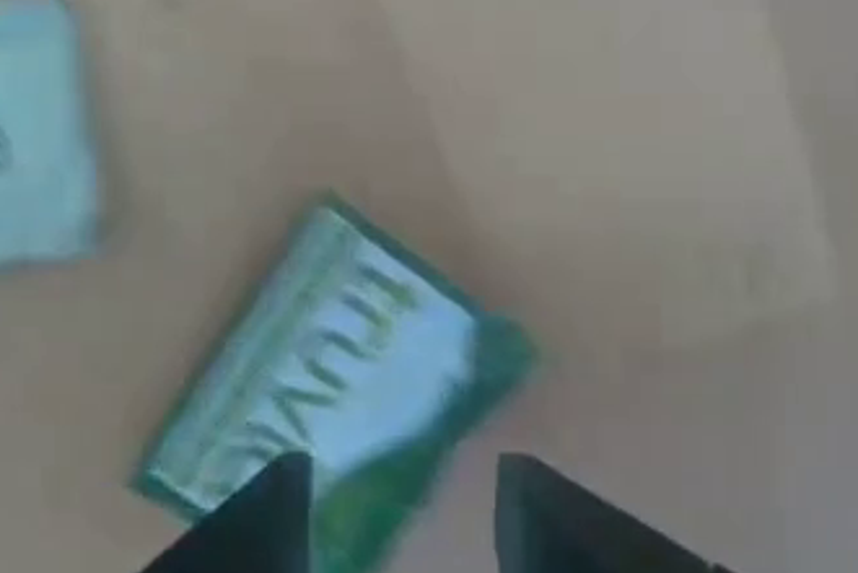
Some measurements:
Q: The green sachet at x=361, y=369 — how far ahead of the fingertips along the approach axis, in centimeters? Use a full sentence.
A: Along the gripper's pointing direction, the green sachet at x=361, y=369 lies ahead of the fingertips by 1.4 cm.
